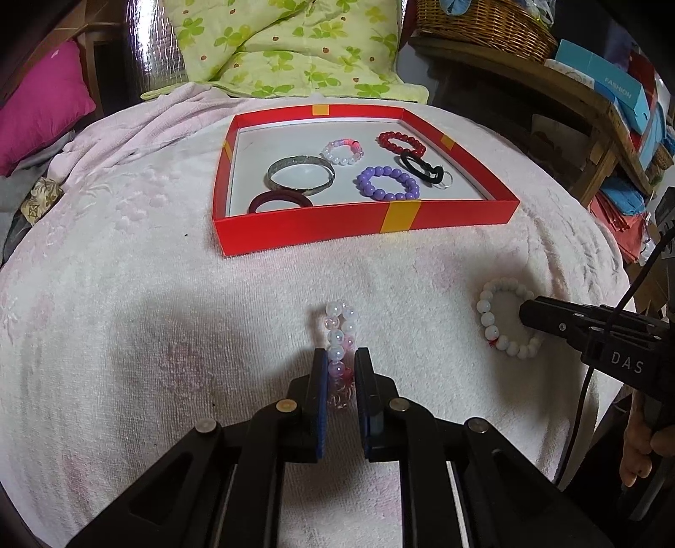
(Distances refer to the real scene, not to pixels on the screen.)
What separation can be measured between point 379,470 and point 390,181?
0.23 m

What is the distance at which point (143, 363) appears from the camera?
0.385 ft

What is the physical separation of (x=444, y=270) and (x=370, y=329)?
0.239ft

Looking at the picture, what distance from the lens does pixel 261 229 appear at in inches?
6.11

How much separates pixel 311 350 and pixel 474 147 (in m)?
0.45

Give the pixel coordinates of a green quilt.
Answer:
[295, 46]

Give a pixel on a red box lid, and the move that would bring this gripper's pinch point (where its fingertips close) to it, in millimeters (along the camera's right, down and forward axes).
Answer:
(295, 229), offset (-27, -73, 33)

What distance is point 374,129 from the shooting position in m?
0.32

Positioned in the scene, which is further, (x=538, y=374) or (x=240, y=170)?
(x=240, y=170)

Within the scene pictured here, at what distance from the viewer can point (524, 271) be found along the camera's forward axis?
0.593 feet

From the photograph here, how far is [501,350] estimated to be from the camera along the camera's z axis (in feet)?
0.46

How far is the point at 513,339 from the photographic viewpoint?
14.3cm

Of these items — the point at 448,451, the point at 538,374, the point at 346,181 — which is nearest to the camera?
the point at 448,451

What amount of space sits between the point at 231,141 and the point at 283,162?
0.09m

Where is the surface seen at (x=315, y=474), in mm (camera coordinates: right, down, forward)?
(-10, 87, 99)

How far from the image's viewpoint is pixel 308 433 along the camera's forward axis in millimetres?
69

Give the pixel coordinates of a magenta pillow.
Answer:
(42, 105)

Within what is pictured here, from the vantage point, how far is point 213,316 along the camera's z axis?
5.57 inches

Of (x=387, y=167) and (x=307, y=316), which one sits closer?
(x=307, y=316)

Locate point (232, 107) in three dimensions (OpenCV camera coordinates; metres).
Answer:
(-0.224, -0.390, 0.421)

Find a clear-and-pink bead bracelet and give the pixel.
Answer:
(339, 332)

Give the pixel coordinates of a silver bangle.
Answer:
[302, 175]
